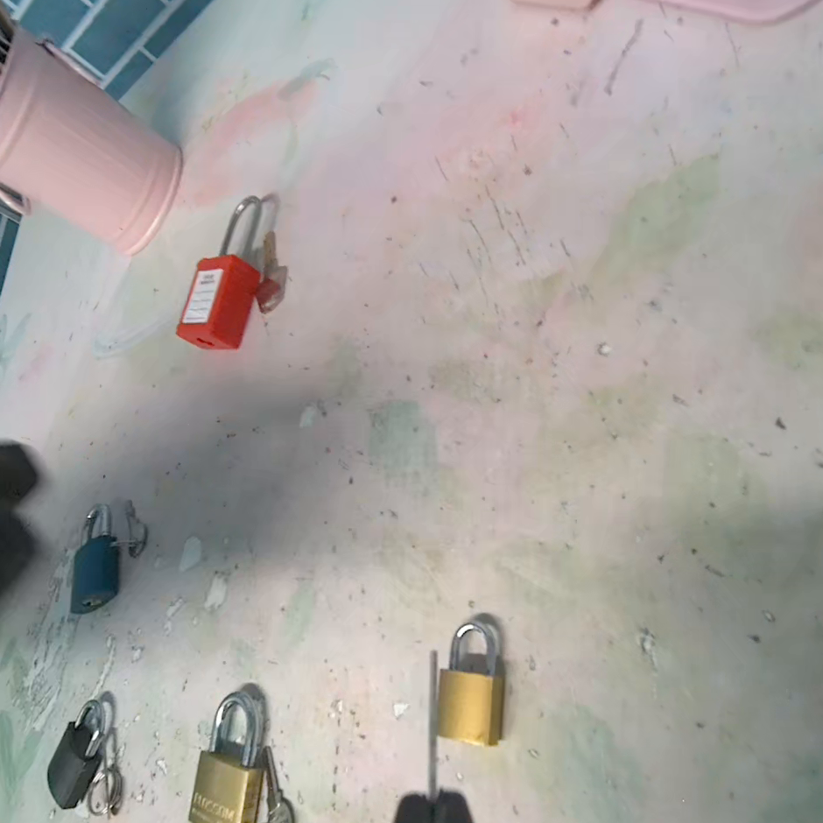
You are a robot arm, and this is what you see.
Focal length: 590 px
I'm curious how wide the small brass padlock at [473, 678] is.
0.02 m
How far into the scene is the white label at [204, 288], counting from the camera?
0.34 m
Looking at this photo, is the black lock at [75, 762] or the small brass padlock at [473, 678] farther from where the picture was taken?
The black lock
